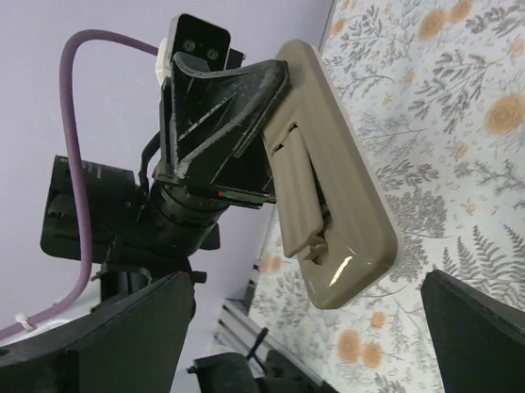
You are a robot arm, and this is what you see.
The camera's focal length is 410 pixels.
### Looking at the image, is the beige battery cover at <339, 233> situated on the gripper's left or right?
Right

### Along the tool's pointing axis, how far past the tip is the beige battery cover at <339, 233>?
15 millimeters

